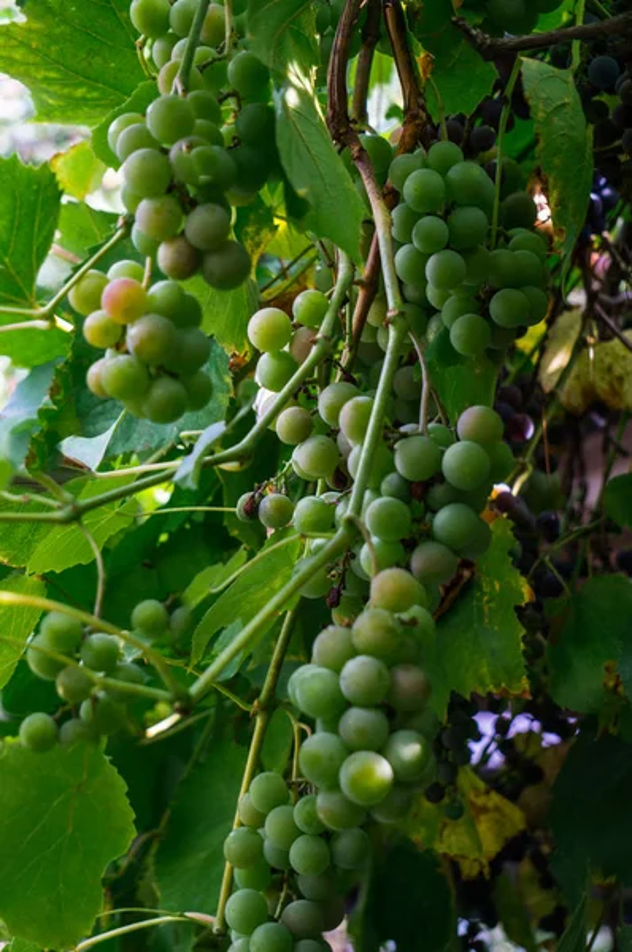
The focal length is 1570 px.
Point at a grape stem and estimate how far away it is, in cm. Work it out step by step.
Position in the image: (256, 746)
Edge pixels: (215, 930), (288, 613)
Apparent size = sqrt((288 - 215)^2 + (930 - 613)^2) = 325 px
Actual size: about 11.9 cm
Distance from the camera = focal length * actual size / apparent size = 1570 * 11.9 / 325 = 57.5 cm
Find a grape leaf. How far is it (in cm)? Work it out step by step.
Position in the image: (561, 146)
Edge pixels: (548, 64), (569, 267)
Apparent size = sqrt((569 - 548)^2 + (267 - 64)^2) = 204 px
Actual size: about 8.1 cm
Distance from the camera = focal length * actual size / apparent size = 1570 * 8.1 / 204 = 62.3 cm
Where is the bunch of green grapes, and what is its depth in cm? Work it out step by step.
Position in the image: (464, 251)
Edge pixels: (420, 149), (508, 345)
Apparent size = sqrt((508 - 420)^2 + (345 - 149)^2) = 215 px
Actual size: about 7.5 cm
Distance from the camera = focal length * actual size / apparent size = 1570 * 7.5 / 215 = 54.8 cm
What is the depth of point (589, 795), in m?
0.776
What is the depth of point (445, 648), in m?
0.610
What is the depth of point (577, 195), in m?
0.620
